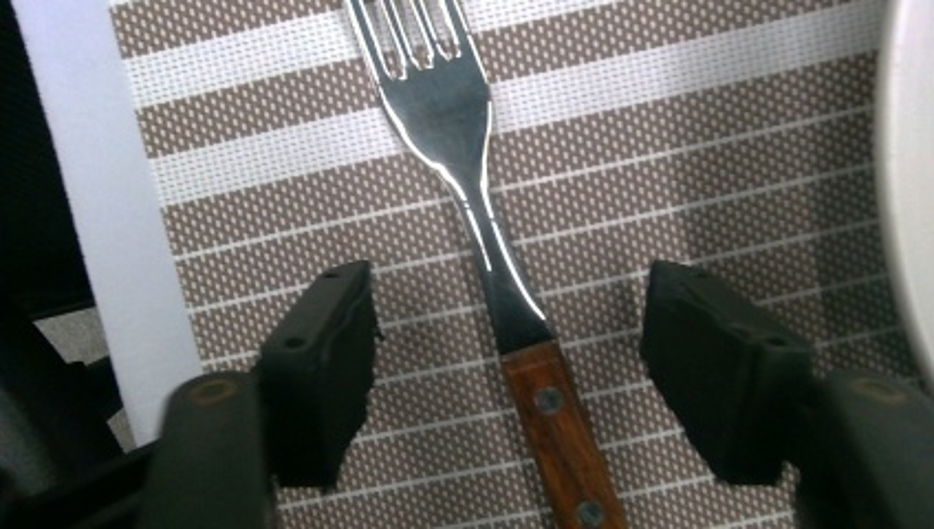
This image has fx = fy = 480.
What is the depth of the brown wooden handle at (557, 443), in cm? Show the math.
Actual size ~ 1.3 cm
Opposite edges: (534, 452), (590, 432)
Apparent size = sqrt((590 - 534)**2 + (452 - 432)**2) = 59 px
Distance = focal length * actual size / apparent size = 480 * 1.3 / 59 = 10.6 cm
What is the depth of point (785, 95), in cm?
10.7
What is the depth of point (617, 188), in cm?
10.9
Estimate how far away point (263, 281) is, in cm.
11.2
